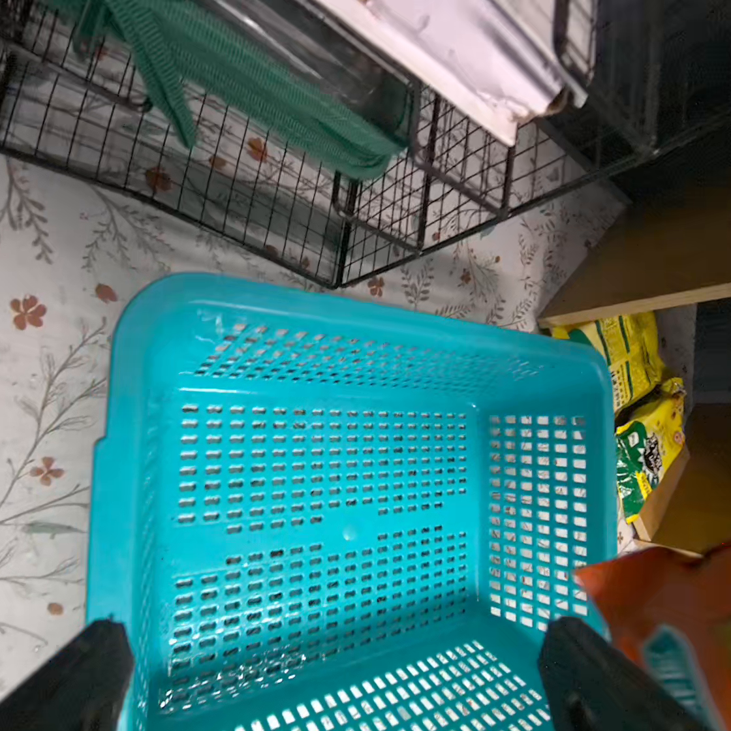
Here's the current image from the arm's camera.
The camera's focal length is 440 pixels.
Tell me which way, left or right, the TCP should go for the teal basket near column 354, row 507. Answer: right
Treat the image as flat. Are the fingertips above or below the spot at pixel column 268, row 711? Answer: above
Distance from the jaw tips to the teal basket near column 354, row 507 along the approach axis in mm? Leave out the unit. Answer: 199
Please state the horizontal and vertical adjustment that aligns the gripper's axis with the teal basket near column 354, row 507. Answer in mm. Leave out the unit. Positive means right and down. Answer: [20, 139]
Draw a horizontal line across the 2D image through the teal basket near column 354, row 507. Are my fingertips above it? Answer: no
